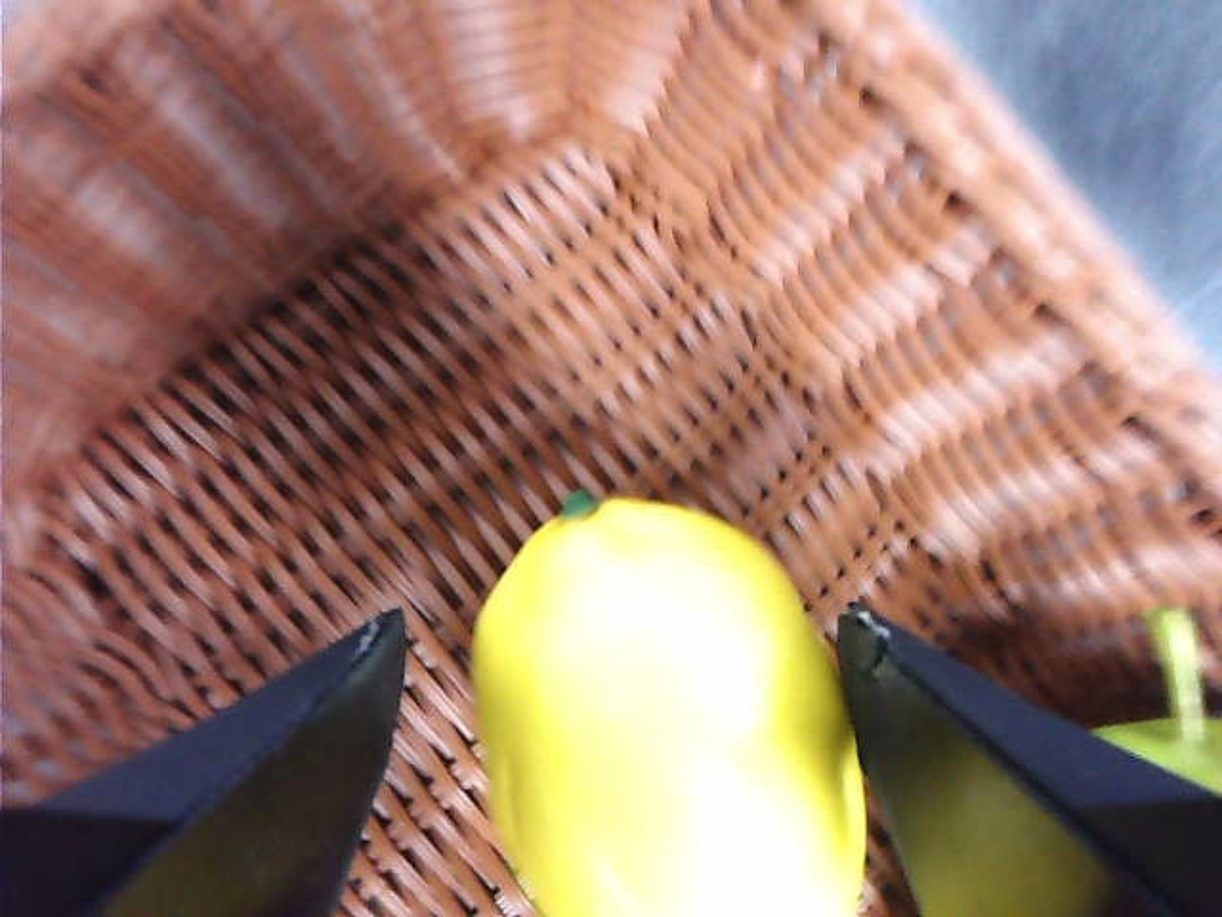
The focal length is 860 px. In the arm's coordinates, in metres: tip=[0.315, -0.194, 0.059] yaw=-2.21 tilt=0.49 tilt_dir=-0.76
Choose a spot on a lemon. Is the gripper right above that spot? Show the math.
Lemon: at (659, 746)
Where the gripper would land: (625, 634)
Error right in the picture ≈ 0.003 m
Error up in the picture ≈ -0.013 m
Picture right, in the arm's axes = (cos(yaw), sin(yaw)) = (cos(-2.21), sin(-2.21)) = (-0.597, -0.803)
Picture up, in the arm's axes = (-sin(yaw), cos(yaw)) = (0.803, -0.597)
Move = error right * picture right + error up * picture up = 0.003 * (-0.597, -0.803) + (-0.013) * (0.803, -0.597) = (-0.012, 0.005) m
New position = tip + move = (0.315, -0.194) + (-0.012, 0.005) = (0.303, -0.189) m
Distance to move = sqrt((-0.012)^2 + 0.005^2) = 0.013 m
Lined up (within 0.02 m)? 0.013 < 0.02, so yes
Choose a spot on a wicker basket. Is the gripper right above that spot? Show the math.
Wicker basket: at (802, 325)
Where the gripper would land: (625, 634)
Error right in the picture ≈ 0.037 m
Error up in the picture ≈ 0.057 m
Picture right, in the arm's axes = (cos(yaw), sin(yaw)) = (cos(-2.21), sin(-2.21)) = (-0.597, -0.803)
Picture up, in the arm's axes = (-sin(yaw), cos(yaw)) = (0.803, -0.597)
Move = error right * picture right + error up * picture up = 0.037 * (-0.597, -0.803) + 0.057 * (0.803, -0.597) = (0.024, -0.064) m
New position = tip + move = (0.315, -0.194) + (0.024, -0.064) = (0.339, -0.258) m
Distance to move = sqrt(0.024^2 + (-0.064)^2) = 0.068 m
Lined up (within 0.02 m)? 0.068 >= 0.02, so no
